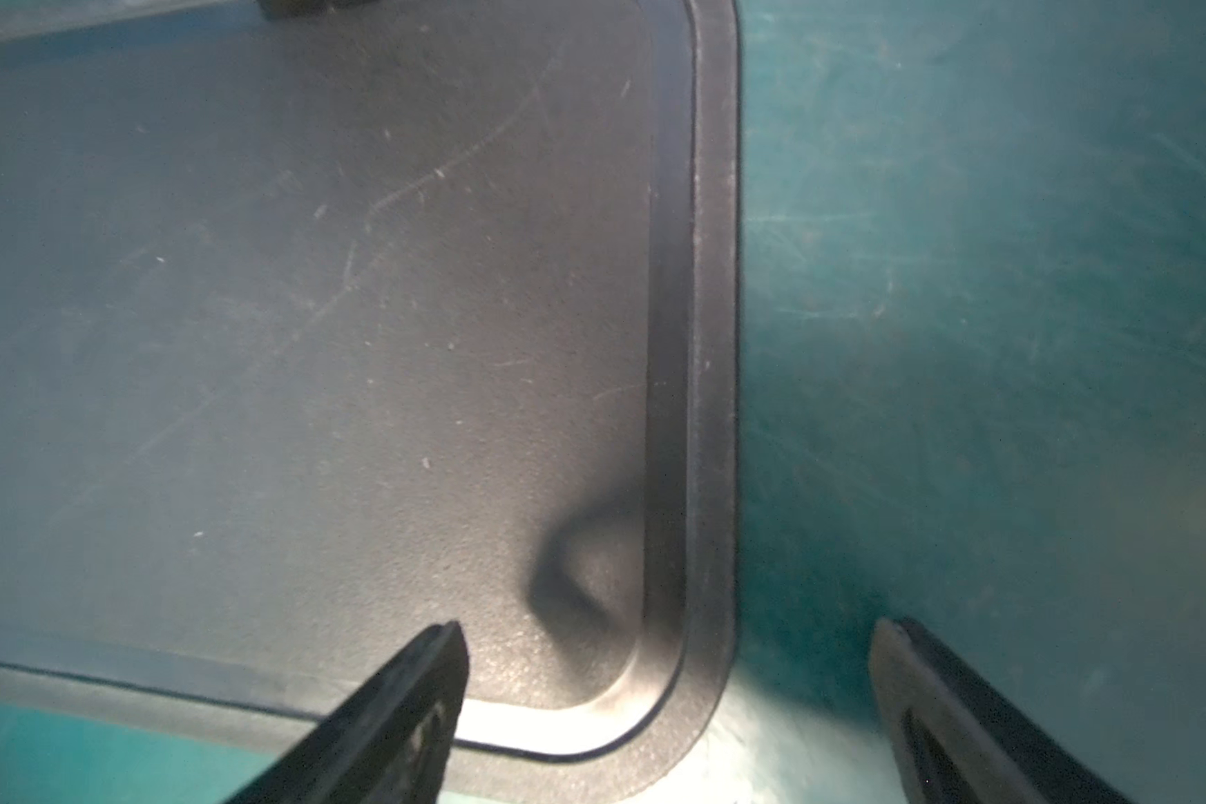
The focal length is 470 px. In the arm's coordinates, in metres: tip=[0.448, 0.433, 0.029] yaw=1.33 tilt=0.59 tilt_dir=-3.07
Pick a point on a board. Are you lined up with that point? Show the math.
Board: pixel (353, 322)
Spot straight below the gripper: (686, 650)
Offset right in the picture ~ -0.090 m
Offset up in the picture ~ 0.073 m
Picture right, in the arm's axes = (cos(yaw), sin(yaw)) = (cos(1.33), sin(1.33)) = (0.238, 0.971)
Picture up, in the arm's axes = (-sin(yaw), cos(yaw)) = (-0.971, 0.238)
Move = offset right * picture right + offset up * picture up = -0.090 * (0.238, 0.971) + 0.073 * (-0.971, 0.238) = (-0.092, -0.070) m
Goal = tip + move = (0.448, 0.433) + (-0.092, -0.070) = (0.356, 0.363) m
Length of the move = sqrt((-0.092)**2 + (-0.070)**2) = 0.116 m
Lined up (within 0.02 m)? 0.116 >= 0.02, so no
